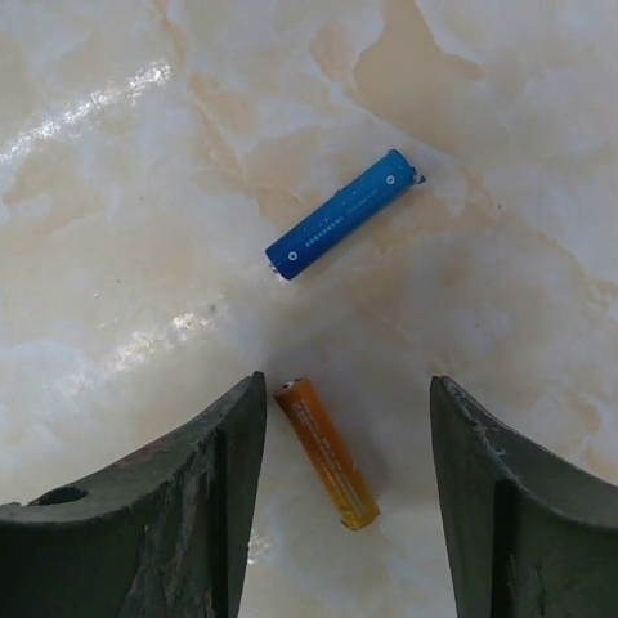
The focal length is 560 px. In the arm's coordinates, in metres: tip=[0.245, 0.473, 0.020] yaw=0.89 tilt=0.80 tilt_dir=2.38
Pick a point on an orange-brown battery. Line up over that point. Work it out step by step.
Orange-brown battery: pixel (299, 402)
Spot straight below the gripper: (346, 386)
Error right in the picture ≈ -0.013 m
Error up in the picture ≈ -0.003 m
Picture right, in the arm's axes = (cos(yaw), sin(yaw)) = (cos(0.89), sin(0.89)) = (0.629, 0.777)
Picture up, in the arm's axes = (-sin(yaw), cos(yaw)) = (-0.777, 0.629)
Move = error right * picture right + error up * picture up = -0.013 * (0.629, 0.777) + (-0.003) * (-0.777, 0.629) = (-0.006, -0.012) m
Target = tip + move = (0.245, 0.473) + (-0.006, -0.012) = (0.239, 0.461) m
Length of the move = sqrt((-0.006)^2 + (-0.012)^2) = 0.013 m
Lined up already (within 0.02 m)? 0.013 < 0.02, so yes
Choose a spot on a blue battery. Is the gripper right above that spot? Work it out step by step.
Blue battery: pixel (390, 177)
Spot straight below the gripper: (346, 386)
Error right in the picture ≈ 0.010 m
Error up in the picture ≈ 0.054 m
Picture right, in the arm's axes = (cos(yaw), sin(yaw)) = (cos(0.89), sin(0.89)) = (0.629, 0.777)
Picture up, in the arm's axes = (-sin(yaw), cos(yaw)) = (-0.777, 0.629)
Move = error right * picture right + error up * picture up = 0.010 * (0.629, 0.777) + 0.054 * (-0.777, 0.629) = (-0.036, 0.042) m
Target = tip + move = (0.245, 0.473) + (-0.036, 0.042) = (0.209, 0.515) m
Length of the move = sqrt((-0.036)^2 + 0.042^2) = 0.055 m
Lined up (within 0.02 m)? 0.055 >= 0.02, so no
